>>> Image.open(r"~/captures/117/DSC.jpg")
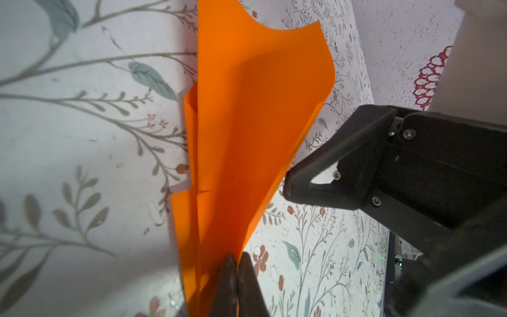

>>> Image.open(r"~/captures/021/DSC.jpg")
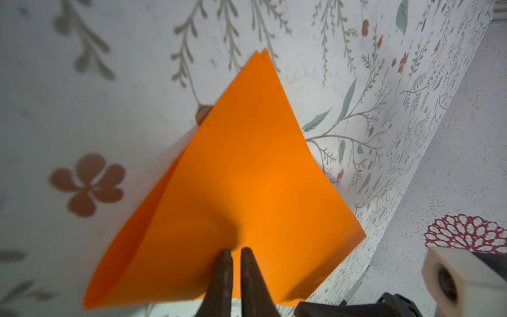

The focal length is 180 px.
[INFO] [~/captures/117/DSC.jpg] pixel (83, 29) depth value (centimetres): 6
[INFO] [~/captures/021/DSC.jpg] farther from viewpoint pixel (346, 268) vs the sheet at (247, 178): pixel (346, 268)
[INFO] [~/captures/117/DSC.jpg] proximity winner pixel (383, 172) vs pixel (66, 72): pixel (66, 72)
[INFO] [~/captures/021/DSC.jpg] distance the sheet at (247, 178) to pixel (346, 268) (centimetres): 40
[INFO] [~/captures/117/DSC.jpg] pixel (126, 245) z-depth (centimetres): 7
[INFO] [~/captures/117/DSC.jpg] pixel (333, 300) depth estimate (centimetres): 19
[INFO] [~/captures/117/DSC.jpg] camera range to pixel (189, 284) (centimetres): 8
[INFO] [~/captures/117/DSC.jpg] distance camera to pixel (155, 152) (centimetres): 8
